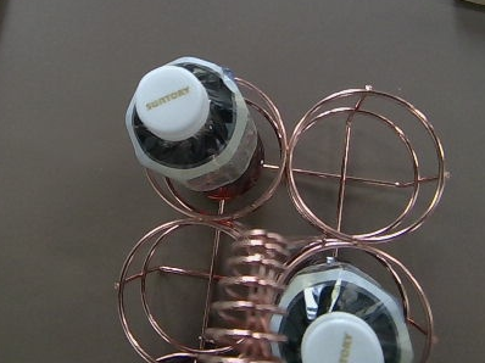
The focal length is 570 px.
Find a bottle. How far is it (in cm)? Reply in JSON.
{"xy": [189, 123], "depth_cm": 29.0}
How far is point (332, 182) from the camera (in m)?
0.441
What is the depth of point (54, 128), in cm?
47.2
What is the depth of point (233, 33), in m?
0.473
